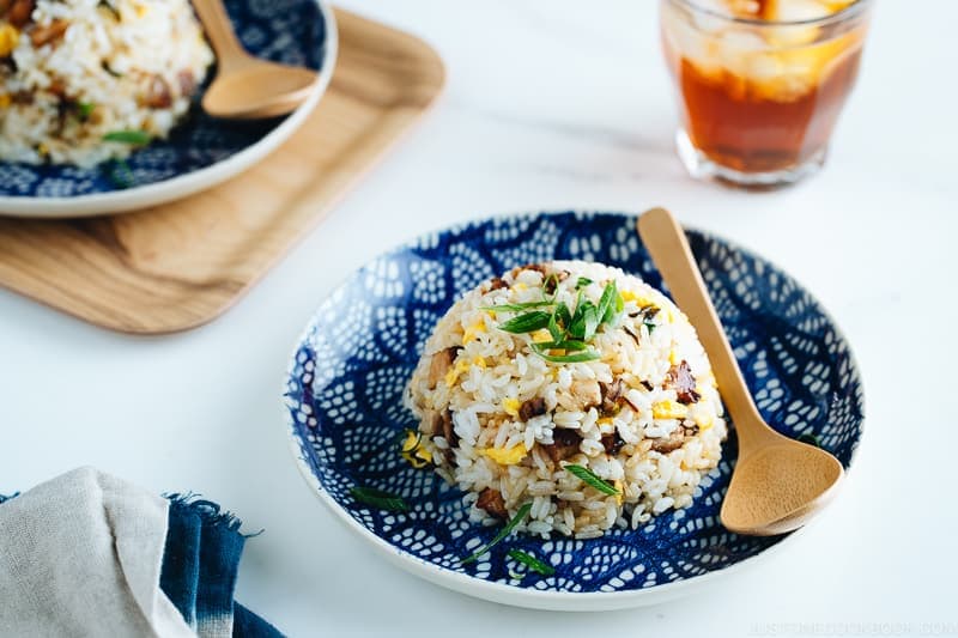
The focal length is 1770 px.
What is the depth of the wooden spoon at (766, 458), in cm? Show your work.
Edges: (663, 207), (758, 535)
Real size across the view ≈ 11.1 cm
Size in the image = sqrt((758 - 663)^2 + (535 - 207)^2) = 341 px
Depth = focal length * real size / size in the image = 1770 * 11.1 / 341 = 57.6 cm
